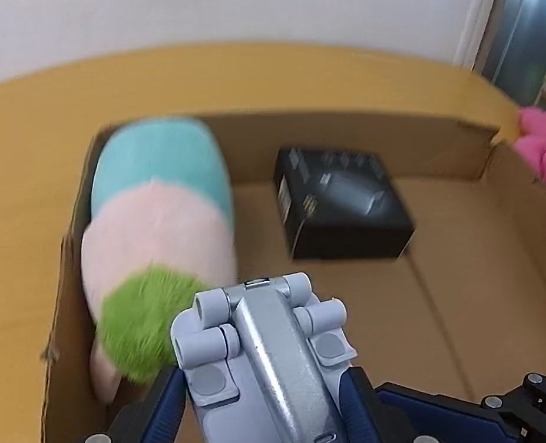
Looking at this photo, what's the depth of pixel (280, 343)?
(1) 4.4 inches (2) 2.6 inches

(1) 4.4 inches

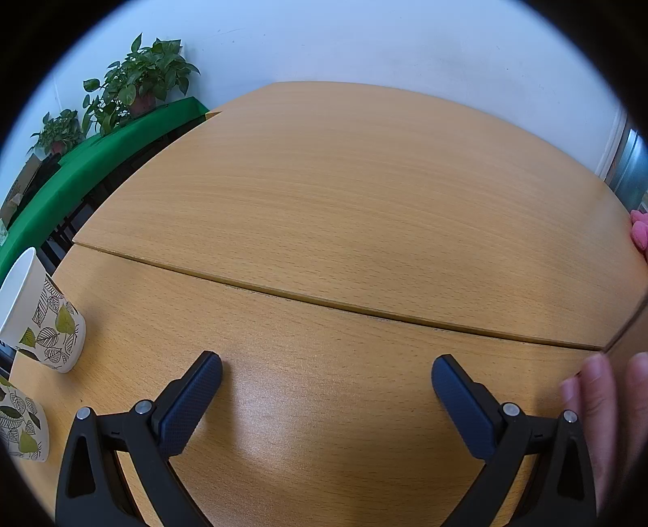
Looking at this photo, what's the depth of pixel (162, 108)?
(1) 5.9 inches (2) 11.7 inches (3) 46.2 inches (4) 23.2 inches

(4) 23.2 inches

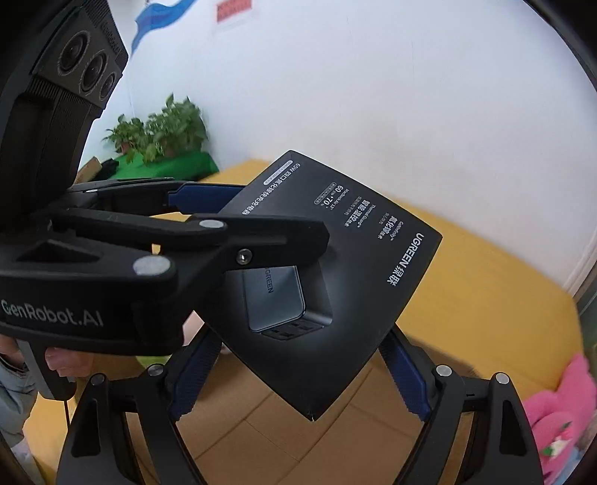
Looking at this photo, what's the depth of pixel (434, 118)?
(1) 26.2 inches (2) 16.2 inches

(2) 16.2 inches

